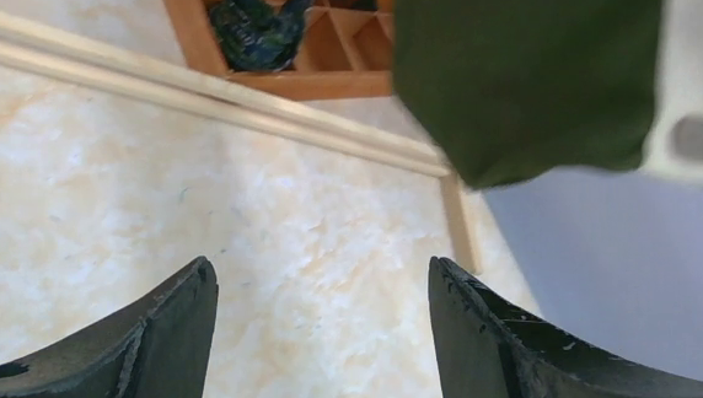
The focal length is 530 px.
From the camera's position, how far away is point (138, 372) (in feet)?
0.273

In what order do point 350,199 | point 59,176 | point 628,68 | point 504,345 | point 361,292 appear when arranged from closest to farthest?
point 504,345, point 628,68, point 59,176, point 361,292, point 350,199

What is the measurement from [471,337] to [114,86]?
415 mm

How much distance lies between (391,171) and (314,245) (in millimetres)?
164

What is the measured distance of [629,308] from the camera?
0.697 meters

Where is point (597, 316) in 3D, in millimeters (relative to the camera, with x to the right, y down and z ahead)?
(329, 157, 725)

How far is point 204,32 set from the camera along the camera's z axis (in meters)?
0.473

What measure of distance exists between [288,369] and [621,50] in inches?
13.08

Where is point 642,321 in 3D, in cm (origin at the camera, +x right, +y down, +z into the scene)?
(36.8, 15.6, 69.0)

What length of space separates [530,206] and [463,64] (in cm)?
48.7

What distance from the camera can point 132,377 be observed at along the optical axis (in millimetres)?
81

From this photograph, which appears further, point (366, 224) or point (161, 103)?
point (366, 224)

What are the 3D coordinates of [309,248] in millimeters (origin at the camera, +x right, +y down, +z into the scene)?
(-41, 48, 506)

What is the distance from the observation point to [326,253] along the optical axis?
20.37 inches

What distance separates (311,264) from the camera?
0.500 metres

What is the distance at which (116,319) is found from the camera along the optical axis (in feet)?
0.316

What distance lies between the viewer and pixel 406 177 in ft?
2.103

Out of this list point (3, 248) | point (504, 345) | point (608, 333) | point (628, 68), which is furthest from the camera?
point (608, 333)

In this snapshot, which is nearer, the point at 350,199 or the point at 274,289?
the point at 274,289

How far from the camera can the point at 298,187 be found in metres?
0.528

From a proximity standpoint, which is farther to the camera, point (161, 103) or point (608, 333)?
point (608, 333)

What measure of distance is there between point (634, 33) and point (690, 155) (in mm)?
65

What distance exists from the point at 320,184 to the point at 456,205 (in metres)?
0.196
